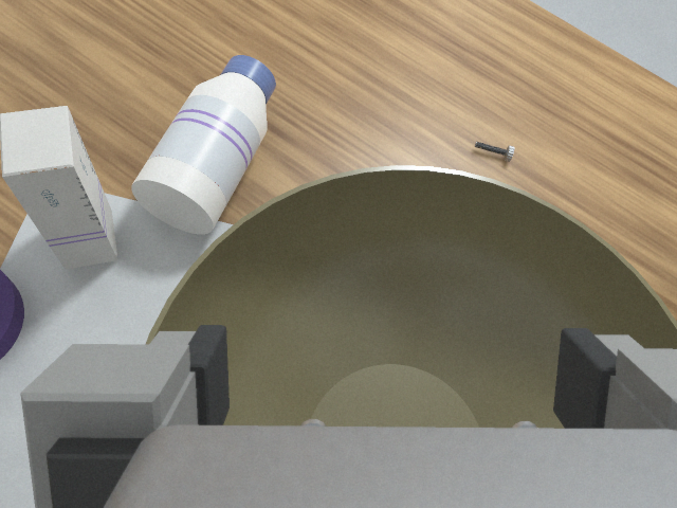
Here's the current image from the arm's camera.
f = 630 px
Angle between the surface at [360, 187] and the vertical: 8 degrees
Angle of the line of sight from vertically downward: 26 degrees
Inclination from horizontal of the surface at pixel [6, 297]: 0 degrees
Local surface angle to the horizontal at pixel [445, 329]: 33 degrees
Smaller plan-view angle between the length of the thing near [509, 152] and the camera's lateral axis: 15 degrees
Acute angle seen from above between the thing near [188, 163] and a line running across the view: 69 degrees
